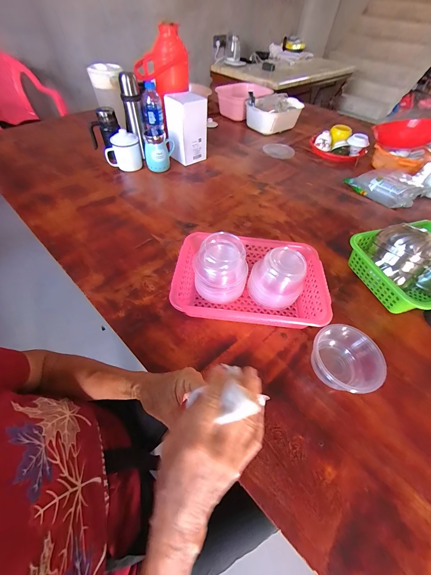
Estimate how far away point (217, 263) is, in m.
0.434
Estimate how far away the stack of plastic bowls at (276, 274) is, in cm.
48.4
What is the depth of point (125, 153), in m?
0.784
